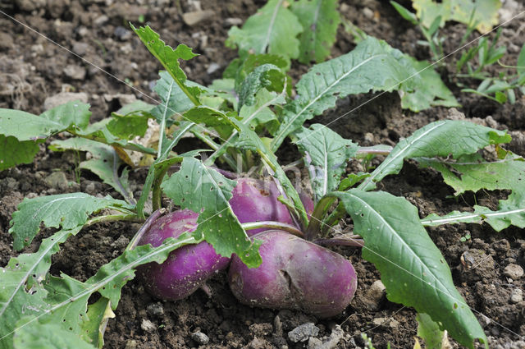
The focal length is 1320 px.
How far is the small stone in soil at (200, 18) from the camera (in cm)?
121.4
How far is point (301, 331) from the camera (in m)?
0.887
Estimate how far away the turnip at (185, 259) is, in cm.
89.7
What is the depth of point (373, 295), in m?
0.918
